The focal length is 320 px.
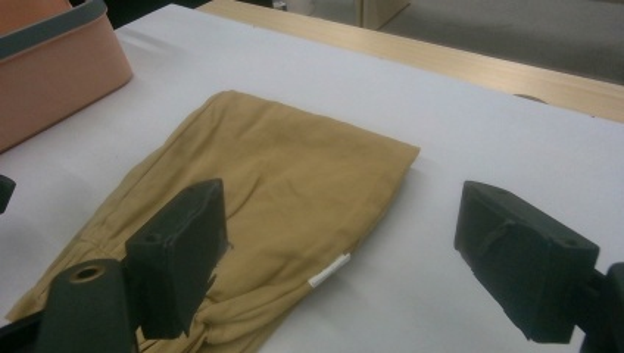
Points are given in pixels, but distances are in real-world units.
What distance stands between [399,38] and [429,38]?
5.001 feet

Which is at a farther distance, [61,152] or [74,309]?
[61,152]

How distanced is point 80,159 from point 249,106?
0.544 feet

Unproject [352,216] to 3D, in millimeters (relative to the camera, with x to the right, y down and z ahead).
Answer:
(25, 25, 197)

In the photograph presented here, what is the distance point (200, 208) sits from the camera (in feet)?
0.258

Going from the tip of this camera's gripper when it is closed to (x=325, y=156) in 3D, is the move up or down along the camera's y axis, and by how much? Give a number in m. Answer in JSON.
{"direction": "up", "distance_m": 0.022}

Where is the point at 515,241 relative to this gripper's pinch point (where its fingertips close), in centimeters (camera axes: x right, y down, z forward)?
(3.7, 0.8, -4.1)

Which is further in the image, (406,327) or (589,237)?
(589,237)

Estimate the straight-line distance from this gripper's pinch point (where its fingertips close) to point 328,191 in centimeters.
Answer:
10.5

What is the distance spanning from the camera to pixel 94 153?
0.971 ft

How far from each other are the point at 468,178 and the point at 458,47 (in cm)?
170.9

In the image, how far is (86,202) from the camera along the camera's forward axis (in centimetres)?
25.6

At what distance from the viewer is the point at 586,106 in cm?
30.9

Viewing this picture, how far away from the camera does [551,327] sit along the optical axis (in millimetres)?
67

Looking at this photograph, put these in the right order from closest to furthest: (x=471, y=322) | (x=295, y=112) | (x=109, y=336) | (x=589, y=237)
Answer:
1. (x=109, y=336)
2. (x=471, y=322)
3. (x=589, y=237)
4. (x=295, y=112)

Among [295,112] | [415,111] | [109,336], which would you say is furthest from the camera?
[415,111]

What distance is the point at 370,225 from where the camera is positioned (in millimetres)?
193

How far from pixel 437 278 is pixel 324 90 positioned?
0.705 feet

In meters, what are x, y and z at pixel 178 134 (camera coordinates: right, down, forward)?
(-0.105, -0.033, 0.252)

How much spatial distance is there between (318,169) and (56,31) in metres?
0.281

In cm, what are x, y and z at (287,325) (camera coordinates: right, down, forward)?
(-1.3, 8.5, 18.1)

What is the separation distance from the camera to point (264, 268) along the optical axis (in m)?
0.176

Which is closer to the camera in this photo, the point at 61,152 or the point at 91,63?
the point at 61,152

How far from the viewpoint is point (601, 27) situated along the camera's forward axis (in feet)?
5.523

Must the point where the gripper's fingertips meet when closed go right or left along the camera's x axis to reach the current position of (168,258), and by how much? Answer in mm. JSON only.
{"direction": "left", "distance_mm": 37}

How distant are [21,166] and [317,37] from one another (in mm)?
373

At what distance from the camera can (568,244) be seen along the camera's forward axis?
2.48 inches
